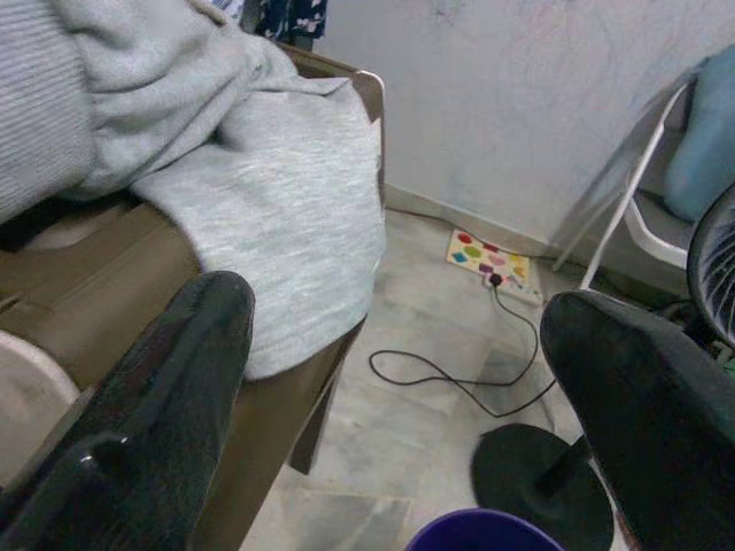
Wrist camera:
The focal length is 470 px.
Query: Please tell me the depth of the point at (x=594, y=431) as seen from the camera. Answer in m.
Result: It's roughly 0.084 meters from the lens.
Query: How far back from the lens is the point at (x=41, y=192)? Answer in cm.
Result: I'd estimate 15.3 centimeters.
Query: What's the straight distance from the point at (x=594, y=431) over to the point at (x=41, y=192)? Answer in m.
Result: They're about 0.172 meters apart.
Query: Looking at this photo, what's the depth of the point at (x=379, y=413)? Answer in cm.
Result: Estimated at 100.4 centimeters.
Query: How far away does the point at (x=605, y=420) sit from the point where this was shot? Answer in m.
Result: Its depth is about 0.080 meters.
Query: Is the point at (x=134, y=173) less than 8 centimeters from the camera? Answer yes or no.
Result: No.
